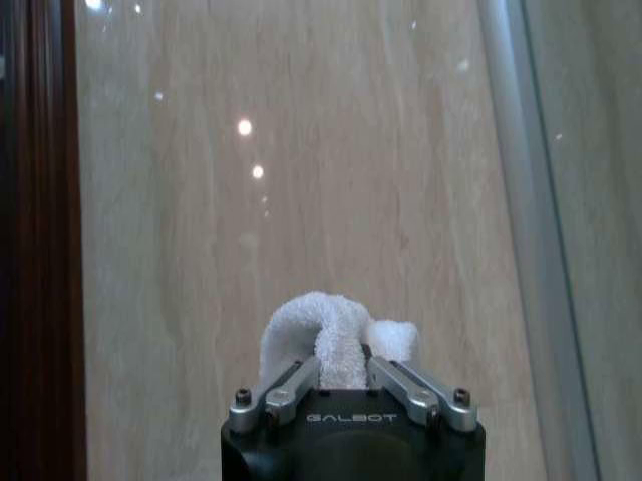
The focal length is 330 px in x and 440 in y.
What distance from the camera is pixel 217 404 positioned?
323mm
